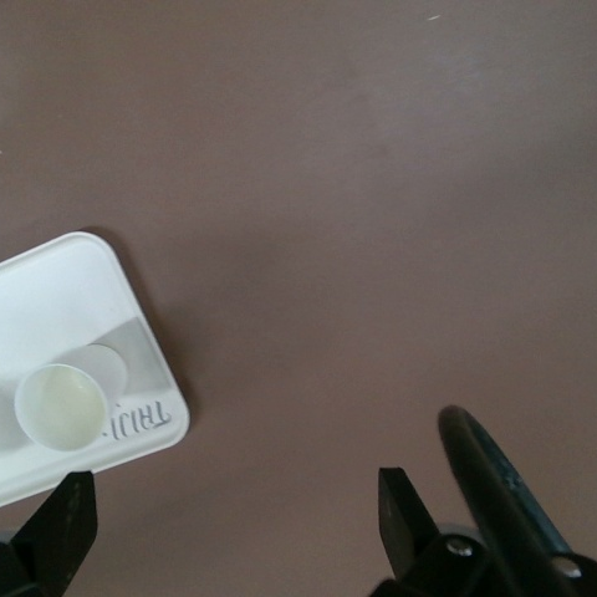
Locate the tray and estimate the distance from the camera (inches). -> 30,299, 17.5 inches
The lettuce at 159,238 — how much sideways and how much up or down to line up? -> I can't see the lettuce here.
